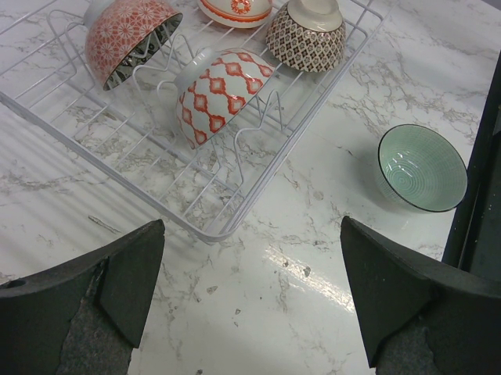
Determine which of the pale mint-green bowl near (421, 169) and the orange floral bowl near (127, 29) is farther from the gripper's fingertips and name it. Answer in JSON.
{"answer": "pale mint-green bowl"}
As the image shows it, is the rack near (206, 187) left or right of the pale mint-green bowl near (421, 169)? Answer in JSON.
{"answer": "left"}
